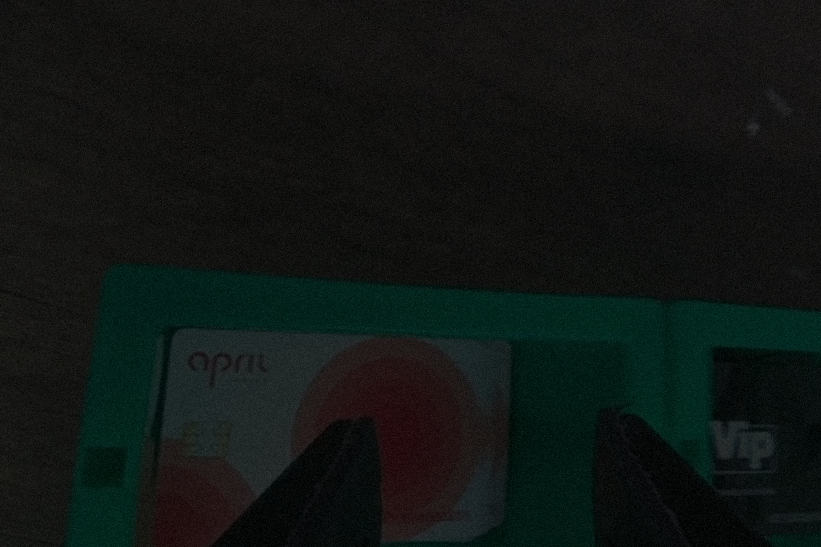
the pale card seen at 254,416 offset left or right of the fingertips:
6 cm to the left.
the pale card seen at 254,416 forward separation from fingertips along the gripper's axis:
7 cm.
